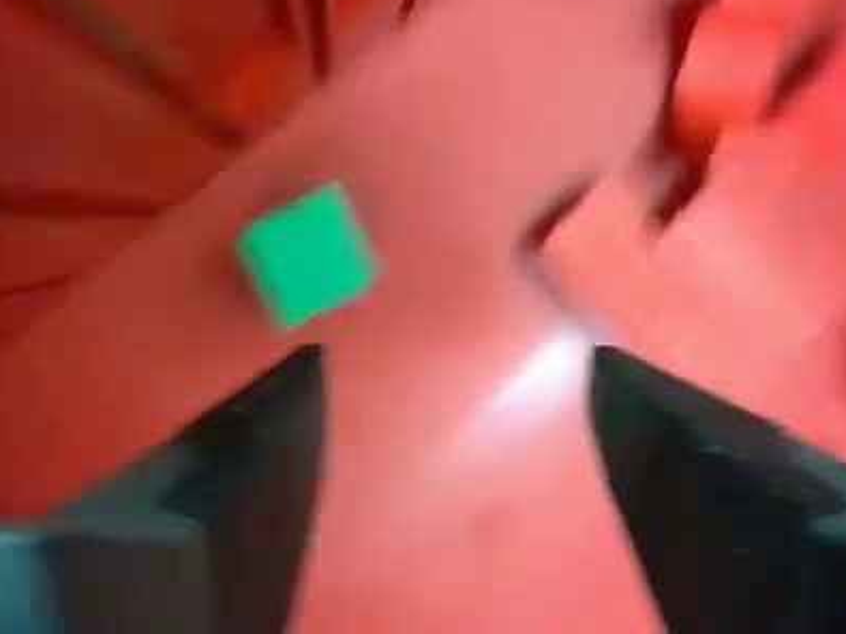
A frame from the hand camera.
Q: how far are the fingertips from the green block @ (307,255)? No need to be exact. about 9 cm
